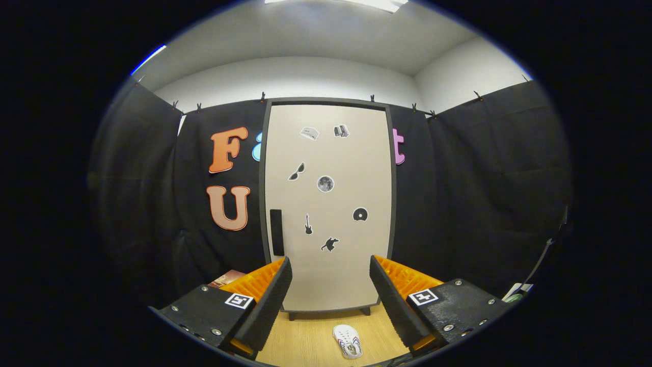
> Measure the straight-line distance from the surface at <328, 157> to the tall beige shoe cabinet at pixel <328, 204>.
About 5.4 in
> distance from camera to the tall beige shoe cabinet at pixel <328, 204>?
About 16.5 in
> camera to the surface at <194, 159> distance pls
About 34.5 in
